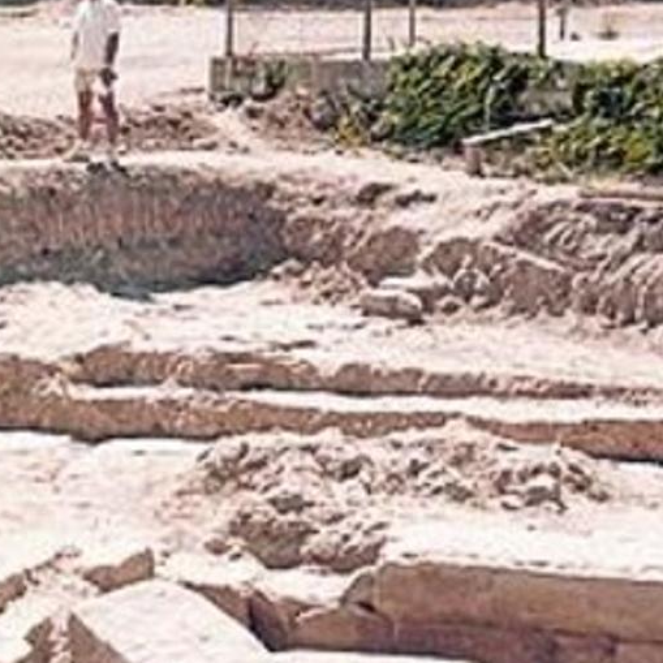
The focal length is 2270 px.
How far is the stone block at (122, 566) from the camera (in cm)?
853.1
